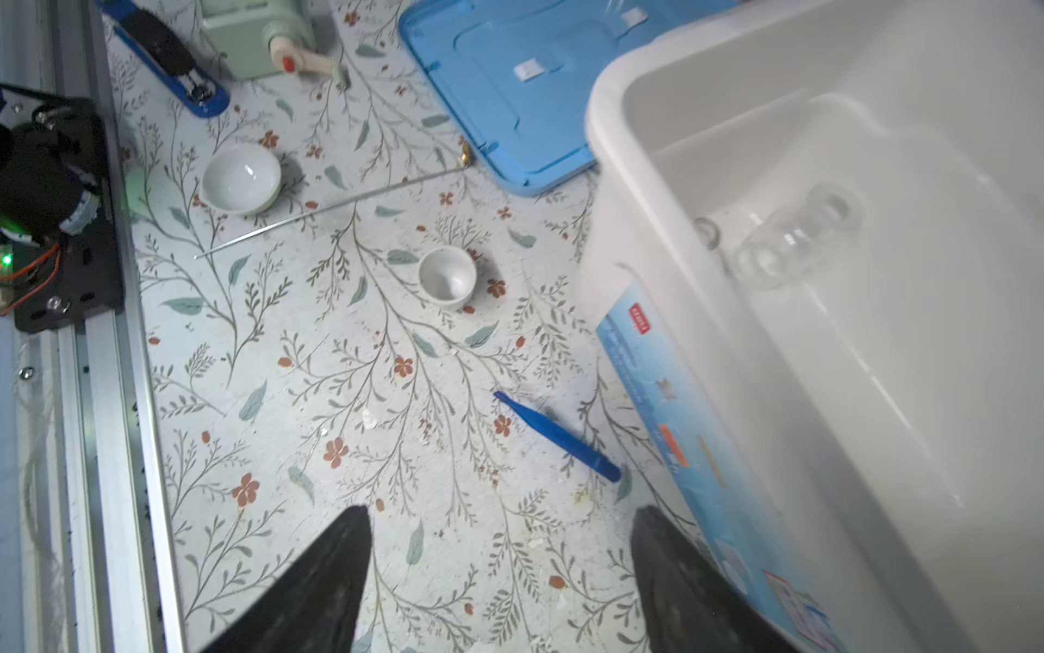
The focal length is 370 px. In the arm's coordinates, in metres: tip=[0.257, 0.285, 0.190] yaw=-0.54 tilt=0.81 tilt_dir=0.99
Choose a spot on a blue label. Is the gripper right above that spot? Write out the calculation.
Blue label: at (730, 506)
Spot straight below the gripper: (488, 483)
Error right in the image ~ 0.126 m
Error up in the image ~ -0.007 m
Image right, in the arm's axes = (cos(yaw), sin(yaw)) = (cos(-0.54), sin(-0.54)) = (0.858, -0.514)
Image up, in the arm's axes = (-sin(yaw), cos(yaw)) = (0.514, 0.858)
Move = error right * image right + error up * image up = 0.126 * (0.858, -0.514) + (-0.007) * (0.514, 0.858) = (0.105, -0.071) m
Target = tip + move = (0.257, 0.285) + (0.105, -0.071) = (0.362, 0.214) m
Length of the move = sqrt(0.105**2 + (-0.071)**2) = 0.127 m
Lined up (within 0.02 m)? 0.127 >= 0.02, so no
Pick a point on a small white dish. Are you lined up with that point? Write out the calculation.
Small white dish: at (241, 175)
Spot straight below the gripper: (488, 483)
Error right in the image ~ -0.216 m
Error up in the image ~ 0.233 m
Image right, in the arm's axes = (cos(yaw), sin(yaw)) = (cos(-0.54), sin(-0.54)) = (0.858, -0.514)
Image up, in the arm's axes = (-sin(yaw), cos(yaw)) = (0.514, 0.858)
Move = error right * image right + error up * image up = -0.216 * (0.858, -0.514) + 0.233 * (0.514, 0.858) = (-0.066, 0.311) m
Target = tip + move = (0.257, 0.285) + (-0.066, 0.311) = (0.191, 0.596) m
Length of the move = sqrt((-0.066)**2 + 0.311**2) = 0.318 m
Lined up (within 0.02 m)? 0.318 >= 0.02, so no
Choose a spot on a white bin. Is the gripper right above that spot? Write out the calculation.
White bin: at (868, 375)
Spot straight below the gripper: (488, 483)
Error right in the image ~ 0.303 m
Error up in the image ~ 0.072 m
Image right, in the arm's axes = (cos(yaw), sin(yaw)) = (cos(-0.54), sin(-0.54)) = (0.858, -0.514)
Image up, in the arm's axes = (-sin(yaw), cos(yaw)) = (0.514, 0.858)
Move = error right * image right + error up * image up = 0.303 * (0.858, -0.514) + 0.072 * (0.514, 0.858) = (0.297, -0.094) m
Target = tip + move = (0.257, 0.285) + (0.297, -0.094) = (0.554, 0.191) m
Length of the move = sqrt(0.297**2 + (-0.094)**2) = 0.312 m
Lined up (within 0.02 m)? 0.312 >= 0.02, so no
